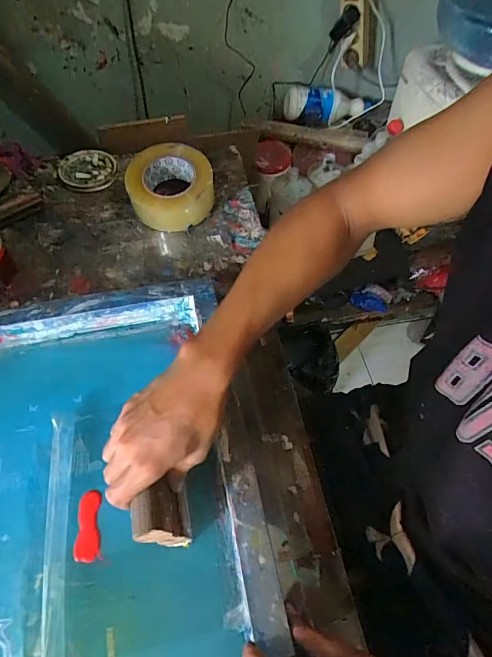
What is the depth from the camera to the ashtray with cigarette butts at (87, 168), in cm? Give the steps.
Edge pixels: (57, 171), (117, 171)
Real size parallel to the image plane ≈ 10.7 cm
Size in pixels = 117 - 57 = 60 px
Focal length ≈ 410 px
Depth = focal length · real size / size in pixels = 410 · 10.7 / 60 = 73.1 cm
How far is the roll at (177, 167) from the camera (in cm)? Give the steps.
Edge pixels: (124, 184), (214, 184)
Real size parallel to the image plane ≈ 14.3 cm
Size in pixels = 214 - 124 = 90 px
Depth = focal length · real size / size in pixels = 410 · 14.3 / 90 = 65.1 cm
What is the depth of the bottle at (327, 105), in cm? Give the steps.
Edge pixels: (283, 96), (374, 104)
Real size parallel to the image plane ≈ 22.4 cm
Size in pixels = √((374 - 283)² + (104 - 96)²) = 91 px
Depth = focal length · real size / size in pixels = 410 · 22.4 / 91 = 100.9 cm
